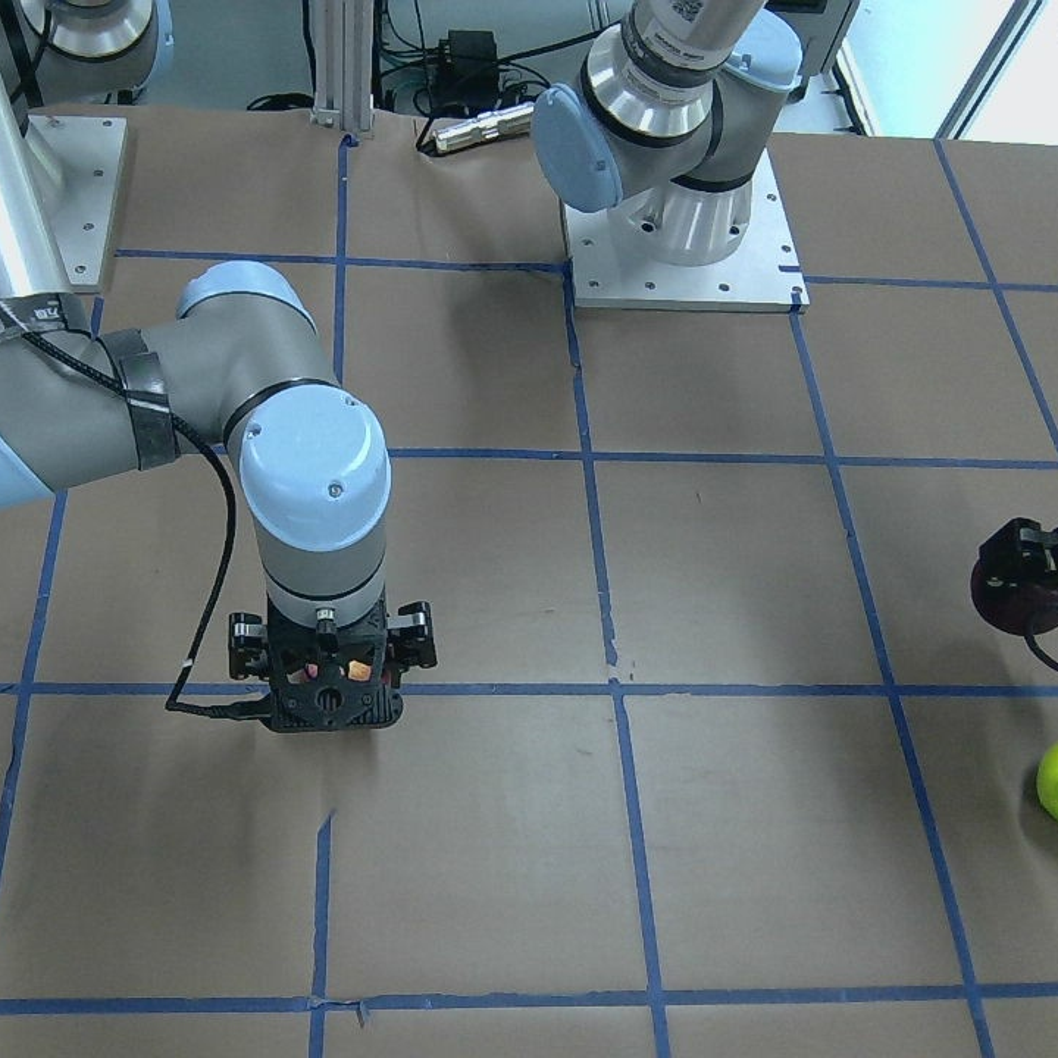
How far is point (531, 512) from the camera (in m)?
0.95
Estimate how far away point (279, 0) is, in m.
2.36
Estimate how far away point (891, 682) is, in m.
0.88
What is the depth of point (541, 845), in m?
0.80
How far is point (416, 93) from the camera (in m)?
2.21
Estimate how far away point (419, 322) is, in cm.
105.4
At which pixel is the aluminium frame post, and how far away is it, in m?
(340, 31), 1.090 m
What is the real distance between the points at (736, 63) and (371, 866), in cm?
75.5
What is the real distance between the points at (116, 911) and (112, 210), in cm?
72.4
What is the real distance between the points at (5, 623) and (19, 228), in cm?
42.0
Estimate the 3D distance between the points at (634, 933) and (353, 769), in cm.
24.7
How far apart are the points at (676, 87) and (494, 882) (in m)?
0.65
